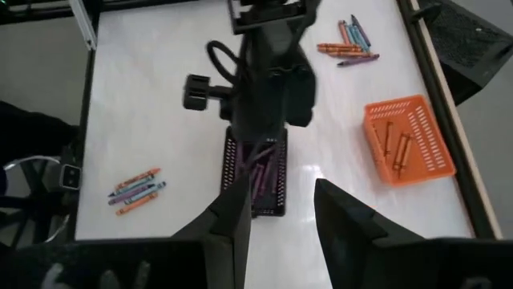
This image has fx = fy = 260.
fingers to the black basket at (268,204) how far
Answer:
379 mm.
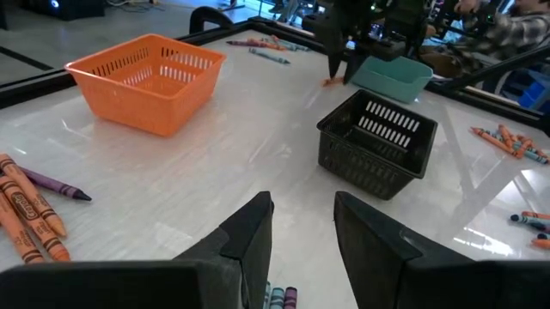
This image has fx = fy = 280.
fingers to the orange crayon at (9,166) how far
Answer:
236 mm.
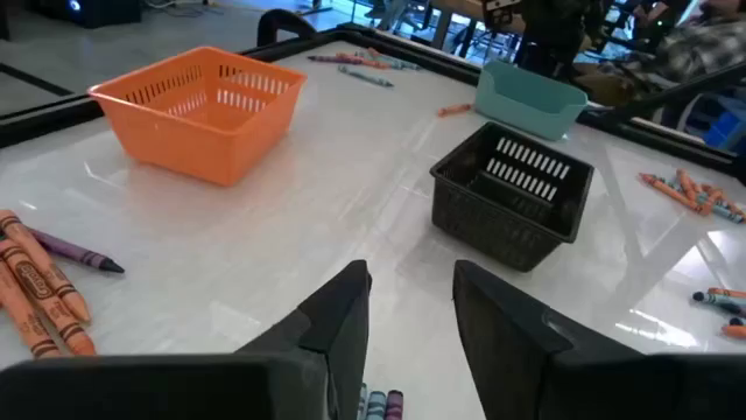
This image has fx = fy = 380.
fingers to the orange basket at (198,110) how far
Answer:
361 mm.
